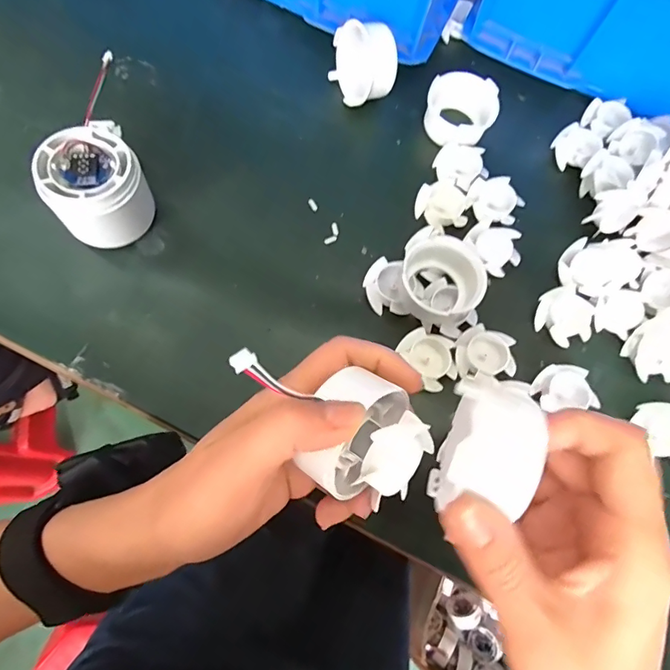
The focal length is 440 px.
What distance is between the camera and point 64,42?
0.355 m

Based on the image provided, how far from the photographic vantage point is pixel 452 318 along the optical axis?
30.5cm

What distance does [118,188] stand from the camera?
0.264 metres

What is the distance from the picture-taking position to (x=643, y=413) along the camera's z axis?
0.295 metres

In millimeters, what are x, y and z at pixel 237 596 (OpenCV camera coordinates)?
(-86, 232, 388)

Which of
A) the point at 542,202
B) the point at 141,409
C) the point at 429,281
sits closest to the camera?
the point at 141,409

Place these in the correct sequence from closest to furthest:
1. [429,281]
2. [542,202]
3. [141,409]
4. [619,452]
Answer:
[619,452]
[141,409]
[429,281]
[542,202]

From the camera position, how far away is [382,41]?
320 mm

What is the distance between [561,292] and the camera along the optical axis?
31.5 centimetres

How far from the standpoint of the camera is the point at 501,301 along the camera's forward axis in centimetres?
32.2

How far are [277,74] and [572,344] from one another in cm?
31.4

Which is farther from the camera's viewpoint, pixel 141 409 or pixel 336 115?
pixel 336 115

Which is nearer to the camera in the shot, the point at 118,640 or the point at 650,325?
the point at 650,325

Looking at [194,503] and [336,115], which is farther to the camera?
[336,115]

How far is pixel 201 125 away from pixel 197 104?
1.9 centimetres

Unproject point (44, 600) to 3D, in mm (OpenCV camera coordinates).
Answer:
(-131, 119, 197)

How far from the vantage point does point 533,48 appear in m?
0.360

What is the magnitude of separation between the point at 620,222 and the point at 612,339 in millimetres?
90

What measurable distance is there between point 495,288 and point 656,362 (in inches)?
4.53

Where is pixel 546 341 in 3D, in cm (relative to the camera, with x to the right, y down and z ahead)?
(15.1, 0.5, 31.3)

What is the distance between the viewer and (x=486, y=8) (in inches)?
13.66

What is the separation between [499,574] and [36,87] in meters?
0.432

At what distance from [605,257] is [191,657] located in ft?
1.496
